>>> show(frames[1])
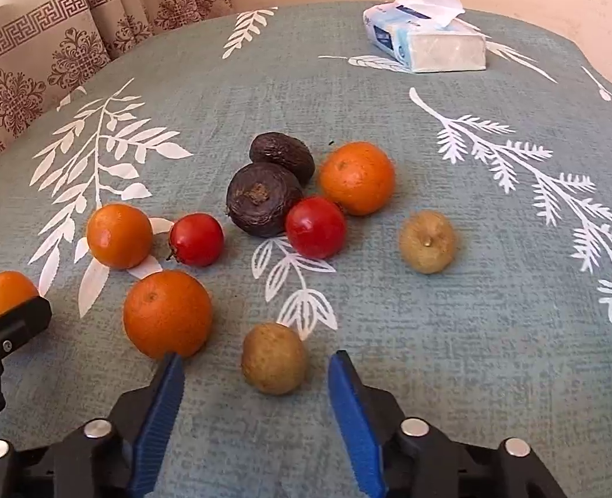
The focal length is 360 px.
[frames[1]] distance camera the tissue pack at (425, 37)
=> That's 287 mm.
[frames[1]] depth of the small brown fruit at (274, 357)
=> Approximately 122 mm.
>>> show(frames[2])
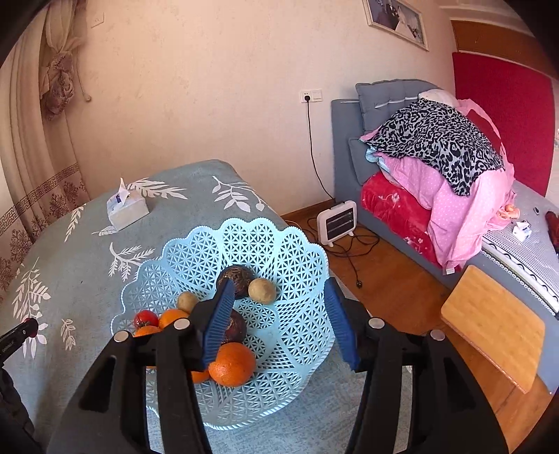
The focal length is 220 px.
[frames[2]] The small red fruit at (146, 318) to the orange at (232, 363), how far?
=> roughly 98 mm
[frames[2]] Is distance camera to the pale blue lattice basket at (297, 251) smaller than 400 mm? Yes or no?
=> Yes.
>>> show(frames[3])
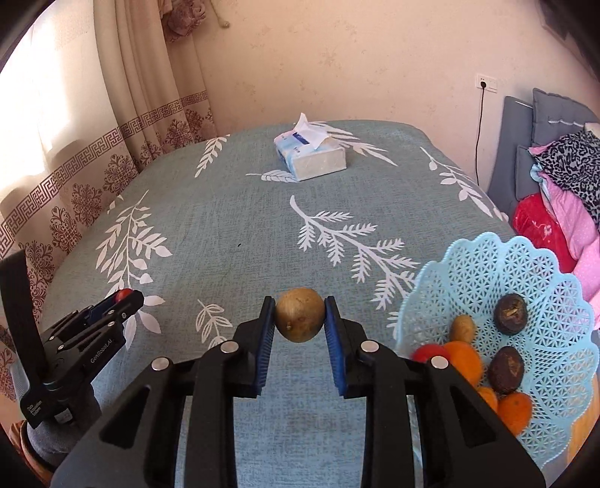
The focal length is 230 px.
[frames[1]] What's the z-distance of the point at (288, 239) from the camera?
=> 175 mm, roughly.
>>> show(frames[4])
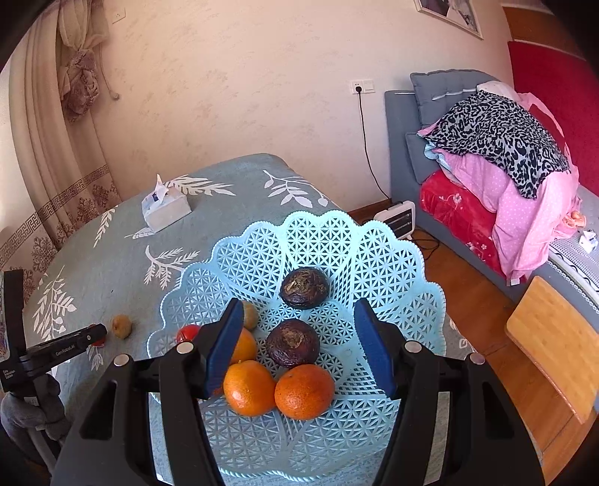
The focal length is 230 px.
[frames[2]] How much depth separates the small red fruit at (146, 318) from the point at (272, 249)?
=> Roughly 68 mm farther from the camera.
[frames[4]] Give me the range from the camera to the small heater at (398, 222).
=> Somewhere near 1266 mm.
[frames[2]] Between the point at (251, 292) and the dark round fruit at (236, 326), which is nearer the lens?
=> The dark round fruit at (236, 326).
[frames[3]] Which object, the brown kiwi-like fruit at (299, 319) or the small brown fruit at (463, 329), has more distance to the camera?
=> My answer is the small brown fruit.
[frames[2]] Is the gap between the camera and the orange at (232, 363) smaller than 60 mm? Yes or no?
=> No.
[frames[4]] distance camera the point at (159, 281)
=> Estimated at 280 mm.
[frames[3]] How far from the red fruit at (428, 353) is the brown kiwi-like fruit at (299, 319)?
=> About 95 mm apart.
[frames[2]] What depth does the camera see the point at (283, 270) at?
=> 223 mm, roughly.
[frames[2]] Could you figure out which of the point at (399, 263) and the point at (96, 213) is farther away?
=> It would be the point at (399, 263).
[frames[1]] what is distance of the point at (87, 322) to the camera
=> 163 mm.
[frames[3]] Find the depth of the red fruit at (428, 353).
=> Roughly 124 mm from the viewpoint.
